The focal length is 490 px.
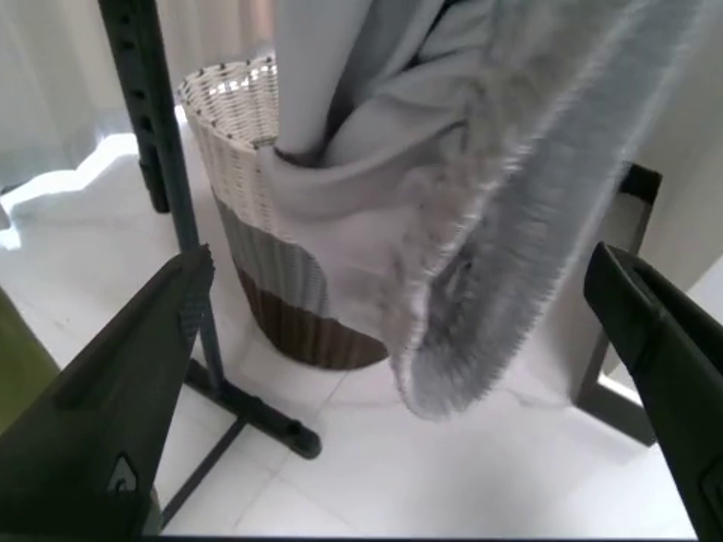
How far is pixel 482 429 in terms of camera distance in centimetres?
87.4

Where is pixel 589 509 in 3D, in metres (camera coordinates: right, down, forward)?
(0.372, 0.390, 0.796)

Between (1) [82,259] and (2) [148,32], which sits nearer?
(2) [148,32]

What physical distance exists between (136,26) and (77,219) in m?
0.85

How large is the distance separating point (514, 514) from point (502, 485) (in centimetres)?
4.6

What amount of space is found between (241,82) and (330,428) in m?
0.60

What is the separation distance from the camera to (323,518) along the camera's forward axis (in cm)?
75.2

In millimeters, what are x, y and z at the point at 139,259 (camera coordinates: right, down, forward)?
(-471, -24, 1035)

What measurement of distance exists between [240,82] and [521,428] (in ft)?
2.52

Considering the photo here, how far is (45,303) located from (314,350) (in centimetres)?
53.6

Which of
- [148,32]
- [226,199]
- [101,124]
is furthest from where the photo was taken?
[101,124]

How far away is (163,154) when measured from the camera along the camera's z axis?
0.48 m

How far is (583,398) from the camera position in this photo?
91.5 cm

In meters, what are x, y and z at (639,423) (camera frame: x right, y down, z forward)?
(0.488, 0.269, 0.858)

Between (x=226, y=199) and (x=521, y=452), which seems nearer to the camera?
(x=226, y=199)

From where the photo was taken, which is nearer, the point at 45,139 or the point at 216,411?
the point at 216,411

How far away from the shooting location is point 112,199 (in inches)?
45.04

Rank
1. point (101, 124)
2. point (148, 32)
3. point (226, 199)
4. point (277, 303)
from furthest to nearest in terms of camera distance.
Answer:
point (101, 124) → point (277, 303) → point (226, 199) → point (148, 32)

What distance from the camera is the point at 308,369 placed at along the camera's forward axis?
920 mm

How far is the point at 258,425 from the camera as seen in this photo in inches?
32.47

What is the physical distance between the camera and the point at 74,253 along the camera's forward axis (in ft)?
3.37

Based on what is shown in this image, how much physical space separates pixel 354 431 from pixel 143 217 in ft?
2.24

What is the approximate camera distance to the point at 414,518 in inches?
30.10
